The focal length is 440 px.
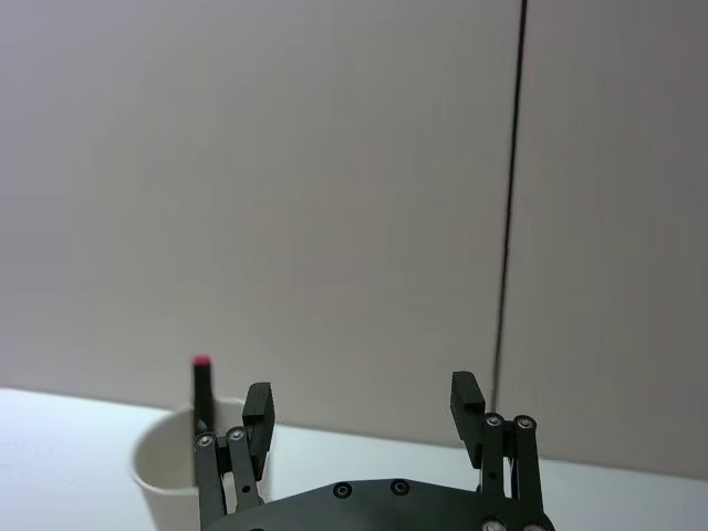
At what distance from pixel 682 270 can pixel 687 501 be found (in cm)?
19.0

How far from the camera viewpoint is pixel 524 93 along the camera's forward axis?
30.1cm

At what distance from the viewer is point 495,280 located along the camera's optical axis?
1.159 feet

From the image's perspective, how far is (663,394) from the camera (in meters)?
0.35

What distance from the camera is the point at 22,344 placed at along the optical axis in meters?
0.51

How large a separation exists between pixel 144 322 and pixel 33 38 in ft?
0.92

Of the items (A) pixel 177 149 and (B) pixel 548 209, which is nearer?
(B) pixel 548 209

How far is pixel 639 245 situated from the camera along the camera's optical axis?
0.32m

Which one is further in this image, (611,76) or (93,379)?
(93,379)

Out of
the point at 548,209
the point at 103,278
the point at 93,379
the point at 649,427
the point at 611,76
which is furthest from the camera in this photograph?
the point at 93,379

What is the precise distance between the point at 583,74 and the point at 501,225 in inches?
4.51

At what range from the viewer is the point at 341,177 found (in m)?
0.35

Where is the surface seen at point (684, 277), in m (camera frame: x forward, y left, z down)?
(0.317, -0.244, 0.008)

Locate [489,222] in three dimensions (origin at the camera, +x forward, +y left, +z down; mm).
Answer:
(338, -107, -33)

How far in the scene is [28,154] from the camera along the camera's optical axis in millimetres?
421

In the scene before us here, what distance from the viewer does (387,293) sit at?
0.38 m

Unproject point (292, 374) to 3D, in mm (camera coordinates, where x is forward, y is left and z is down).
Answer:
(438, 60, 109)

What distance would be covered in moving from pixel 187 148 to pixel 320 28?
15.3cm

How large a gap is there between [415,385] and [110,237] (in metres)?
0.33

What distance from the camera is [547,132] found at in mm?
306

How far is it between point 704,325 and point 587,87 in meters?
0.20

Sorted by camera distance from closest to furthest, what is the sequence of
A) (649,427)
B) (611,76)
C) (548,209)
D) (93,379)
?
(611,76), (548,209), (649,427), (93,379)
